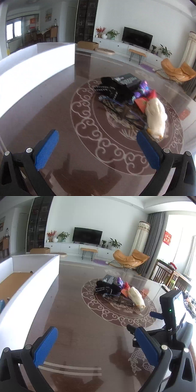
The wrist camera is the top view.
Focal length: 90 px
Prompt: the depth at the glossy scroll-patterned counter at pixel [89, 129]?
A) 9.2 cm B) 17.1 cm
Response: B) 17.1 cm

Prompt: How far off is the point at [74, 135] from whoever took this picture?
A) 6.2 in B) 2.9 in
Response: A) 6.2 in

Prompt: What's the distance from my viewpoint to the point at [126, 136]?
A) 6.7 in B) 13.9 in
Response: A) 6.7 in

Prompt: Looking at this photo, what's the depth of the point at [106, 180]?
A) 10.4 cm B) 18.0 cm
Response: A) 10.4 cm

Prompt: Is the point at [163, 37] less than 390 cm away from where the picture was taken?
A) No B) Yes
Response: B) Yes

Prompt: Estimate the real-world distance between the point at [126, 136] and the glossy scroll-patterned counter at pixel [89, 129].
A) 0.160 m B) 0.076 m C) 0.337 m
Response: B) 0.076 m

